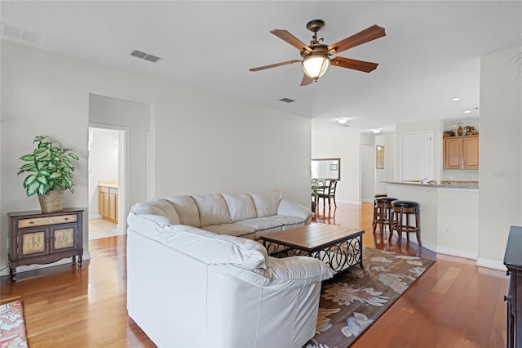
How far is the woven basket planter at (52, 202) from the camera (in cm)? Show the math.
Edges: (38, 197), (63, 197)
Physical span ≈ 30.5 cm
Span in pixels = 63 - 38 = 25 px
Focal length ≈ 280 px
Distance = focal length * physical span / span in pixels = 280 * 30.5 / 25 = 341.6 cm
